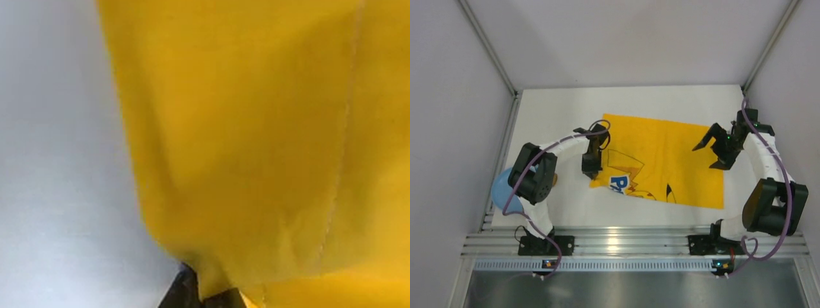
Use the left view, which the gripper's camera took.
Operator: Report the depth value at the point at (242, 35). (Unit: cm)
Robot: roughly 9.9 centimeters
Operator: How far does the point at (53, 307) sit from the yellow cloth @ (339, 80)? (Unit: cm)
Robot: roughly 9.1 centimeters
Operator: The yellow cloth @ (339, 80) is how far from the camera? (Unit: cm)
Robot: roughly 10.8 centimeters
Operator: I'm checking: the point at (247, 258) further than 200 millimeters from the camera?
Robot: no
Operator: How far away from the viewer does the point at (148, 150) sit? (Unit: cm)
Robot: roughly 11.3 centimeters
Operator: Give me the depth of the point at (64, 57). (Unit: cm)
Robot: roughly 9.7 centimeters
